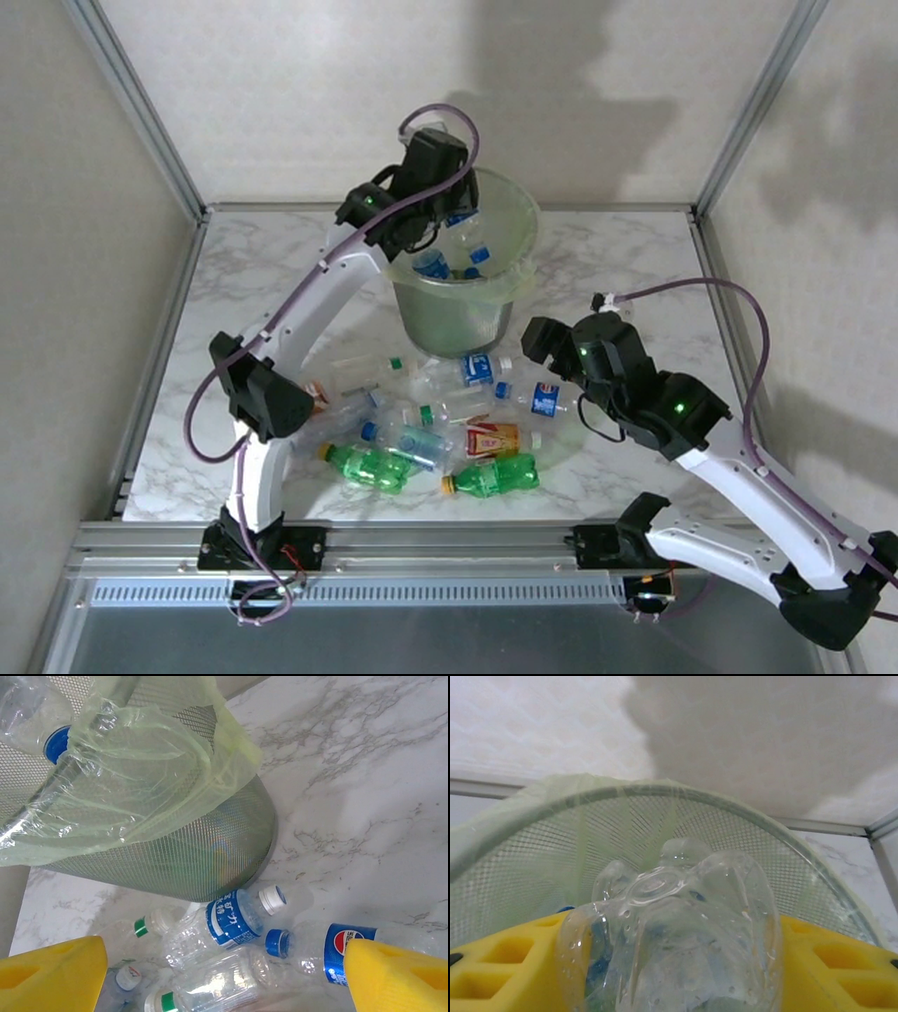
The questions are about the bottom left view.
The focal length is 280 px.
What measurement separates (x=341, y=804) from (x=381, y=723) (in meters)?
0.127

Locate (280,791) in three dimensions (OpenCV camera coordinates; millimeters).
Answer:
(85, -81, 412)

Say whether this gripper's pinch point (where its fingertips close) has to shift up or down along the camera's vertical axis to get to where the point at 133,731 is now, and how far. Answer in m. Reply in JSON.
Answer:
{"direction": "up", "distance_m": 0.097}

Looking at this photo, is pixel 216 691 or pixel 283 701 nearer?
pixel 216 691

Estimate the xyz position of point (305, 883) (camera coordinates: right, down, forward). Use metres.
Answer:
(0.101, 0.048, 0.345)

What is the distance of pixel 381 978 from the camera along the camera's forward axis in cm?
7.3

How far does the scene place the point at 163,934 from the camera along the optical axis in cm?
39.6

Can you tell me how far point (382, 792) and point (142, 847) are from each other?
29.2 cm

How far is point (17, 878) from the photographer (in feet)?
2.446

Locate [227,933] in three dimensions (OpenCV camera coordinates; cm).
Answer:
(0.4, 9.9, 31.1)

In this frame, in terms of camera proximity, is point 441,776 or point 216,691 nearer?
point 216,691

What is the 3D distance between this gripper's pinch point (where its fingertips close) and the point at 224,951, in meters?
0.245

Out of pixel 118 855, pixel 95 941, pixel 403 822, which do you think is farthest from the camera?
pixel 403 822

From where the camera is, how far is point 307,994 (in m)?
0.301

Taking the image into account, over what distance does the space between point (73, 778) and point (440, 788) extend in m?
0.362

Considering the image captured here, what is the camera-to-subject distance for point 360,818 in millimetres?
339

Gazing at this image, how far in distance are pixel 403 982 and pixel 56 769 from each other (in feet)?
0.558

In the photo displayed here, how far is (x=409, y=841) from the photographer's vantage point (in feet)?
0.993

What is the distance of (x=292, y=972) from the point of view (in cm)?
31.5

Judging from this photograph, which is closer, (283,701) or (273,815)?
(273,815)

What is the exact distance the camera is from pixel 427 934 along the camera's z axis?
26.7 centimetres

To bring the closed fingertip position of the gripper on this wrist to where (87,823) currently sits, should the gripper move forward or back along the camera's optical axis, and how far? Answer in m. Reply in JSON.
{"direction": "forward", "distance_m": 0.072}

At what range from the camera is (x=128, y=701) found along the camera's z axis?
0.143 metres

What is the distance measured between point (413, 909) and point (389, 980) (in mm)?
260

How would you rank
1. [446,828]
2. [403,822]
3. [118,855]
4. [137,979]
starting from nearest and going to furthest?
[118,855], [446,828], [403,822], [137,979]

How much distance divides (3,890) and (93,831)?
0.739 m

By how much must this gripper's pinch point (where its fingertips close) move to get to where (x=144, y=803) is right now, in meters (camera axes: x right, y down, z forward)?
(-0.052, -0.064, 0.086)
